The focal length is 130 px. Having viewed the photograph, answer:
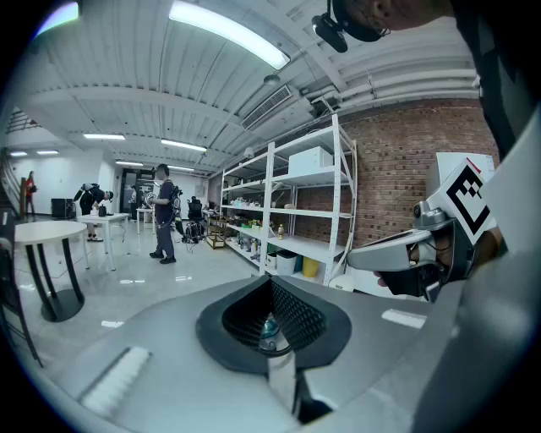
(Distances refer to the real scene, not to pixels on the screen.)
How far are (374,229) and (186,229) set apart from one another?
3886 mm

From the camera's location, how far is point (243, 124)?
7.181 ft

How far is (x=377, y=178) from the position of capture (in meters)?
1.235

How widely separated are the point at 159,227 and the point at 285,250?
76.12 inches

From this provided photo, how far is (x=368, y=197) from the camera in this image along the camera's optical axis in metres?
1.326

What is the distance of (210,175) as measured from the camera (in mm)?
5879

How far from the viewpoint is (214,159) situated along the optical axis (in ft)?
15.473

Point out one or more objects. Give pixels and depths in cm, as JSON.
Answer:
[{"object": "person", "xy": [163, 213], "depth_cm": 159.4}]

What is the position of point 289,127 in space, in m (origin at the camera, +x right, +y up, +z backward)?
(0.376, 1.649, -2.115)

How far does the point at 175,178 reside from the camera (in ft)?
16.283

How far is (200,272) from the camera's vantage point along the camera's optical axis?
5.393 ft

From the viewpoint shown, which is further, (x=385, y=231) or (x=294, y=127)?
(x=294, y=127)

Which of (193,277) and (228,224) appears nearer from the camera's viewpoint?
(193,277)

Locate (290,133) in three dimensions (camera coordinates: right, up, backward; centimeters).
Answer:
(39.8, 156.1, -218.2)

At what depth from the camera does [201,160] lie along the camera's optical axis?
15.512 feet

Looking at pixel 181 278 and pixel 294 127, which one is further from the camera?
pixel 294 127

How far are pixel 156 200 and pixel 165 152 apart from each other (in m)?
3.630

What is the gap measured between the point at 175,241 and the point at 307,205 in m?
3.203
